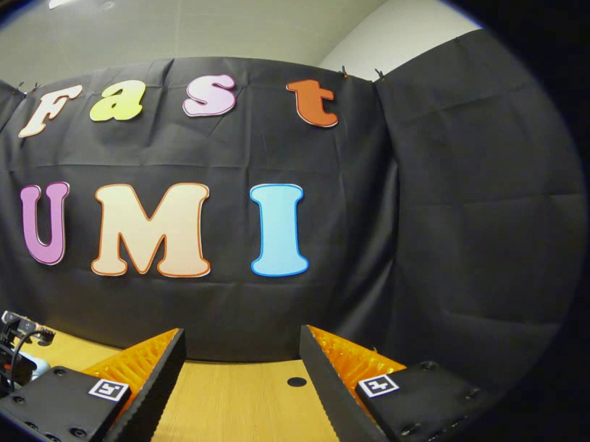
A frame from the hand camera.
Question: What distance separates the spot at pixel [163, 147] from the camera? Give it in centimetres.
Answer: I'd say 60.1 centimetres.

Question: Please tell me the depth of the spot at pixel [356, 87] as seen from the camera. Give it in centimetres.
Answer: Close to 88.0 centimetres.

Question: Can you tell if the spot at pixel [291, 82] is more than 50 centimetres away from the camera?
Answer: yes

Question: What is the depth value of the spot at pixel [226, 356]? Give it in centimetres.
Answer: It's 58.9 centimetres away.

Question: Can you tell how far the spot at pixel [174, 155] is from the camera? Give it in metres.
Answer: Approximately 0.611 metres.

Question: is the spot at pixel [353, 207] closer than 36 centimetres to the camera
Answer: no

